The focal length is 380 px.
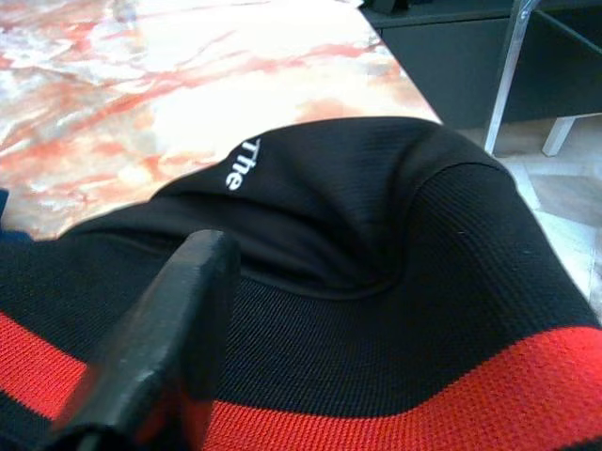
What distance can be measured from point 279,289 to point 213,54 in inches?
13.45

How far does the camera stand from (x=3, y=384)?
0.264 ft

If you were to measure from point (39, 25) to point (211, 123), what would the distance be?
384mm

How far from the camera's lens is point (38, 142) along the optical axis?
283 millimetres

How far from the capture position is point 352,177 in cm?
10.8

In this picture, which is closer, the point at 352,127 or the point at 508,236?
the point at 508,236

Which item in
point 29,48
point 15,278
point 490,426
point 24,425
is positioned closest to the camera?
point 490,426

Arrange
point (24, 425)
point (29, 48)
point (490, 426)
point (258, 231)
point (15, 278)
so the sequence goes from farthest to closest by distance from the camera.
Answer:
point (29, 48) > point (258, 231) > point (15, 278) > point (24, 425) > point (490, 426)

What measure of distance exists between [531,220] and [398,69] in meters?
0.299

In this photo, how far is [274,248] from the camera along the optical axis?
0.420ft

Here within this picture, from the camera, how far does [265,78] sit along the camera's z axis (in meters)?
0.339

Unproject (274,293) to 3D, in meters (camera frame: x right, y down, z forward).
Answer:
(-0.009, 0.021, 0.119)

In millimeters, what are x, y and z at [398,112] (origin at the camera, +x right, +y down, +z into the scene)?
(71, -85, 285)

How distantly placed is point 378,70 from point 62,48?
1.162ft

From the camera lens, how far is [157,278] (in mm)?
62

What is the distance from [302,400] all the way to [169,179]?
0.187m

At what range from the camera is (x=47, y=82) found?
36.2 cm

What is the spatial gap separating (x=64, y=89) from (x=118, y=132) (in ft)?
0.379

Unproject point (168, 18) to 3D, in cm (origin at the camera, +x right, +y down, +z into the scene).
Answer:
(-17.1, -26.3, 47.9)

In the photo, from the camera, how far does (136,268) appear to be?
0.119 metres

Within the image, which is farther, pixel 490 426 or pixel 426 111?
pixel 426 111

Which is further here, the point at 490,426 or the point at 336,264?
the point at 336,264

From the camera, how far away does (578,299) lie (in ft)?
0.186
